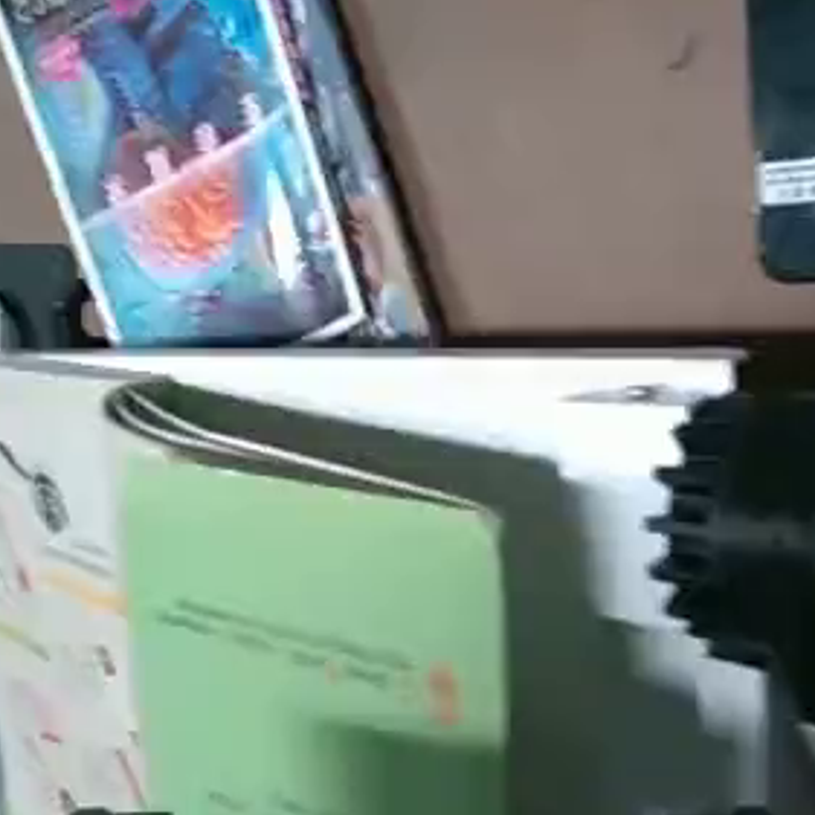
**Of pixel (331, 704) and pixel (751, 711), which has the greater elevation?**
Pixel (331, 704)

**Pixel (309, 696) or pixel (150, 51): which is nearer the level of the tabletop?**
Pixel (150, 51)

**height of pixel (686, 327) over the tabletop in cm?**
About 0.0 centimeters

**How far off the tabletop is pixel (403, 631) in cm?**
About 15.8 centimeters

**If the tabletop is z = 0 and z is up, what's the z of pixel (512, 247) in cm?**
About 0.0 centimeters

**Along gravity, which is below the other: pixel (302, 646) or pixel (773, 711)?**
Pixel (773, 711)

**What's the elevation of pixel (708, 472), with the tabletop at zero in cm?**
About 13.2 centimeters

